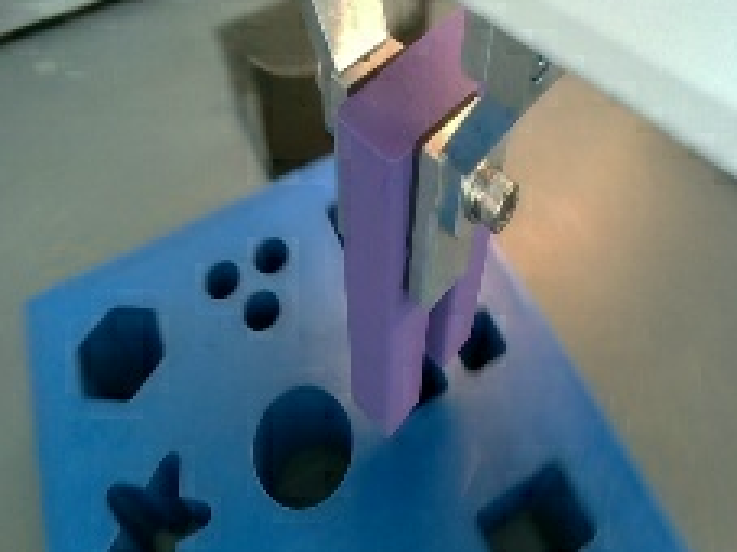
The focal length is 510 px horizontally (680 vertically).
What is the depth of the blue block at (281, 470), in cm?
21.6
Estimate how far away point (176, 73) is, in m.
0.405
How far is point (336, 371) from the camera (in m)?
0.234
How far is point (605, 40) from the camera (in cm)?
6.5
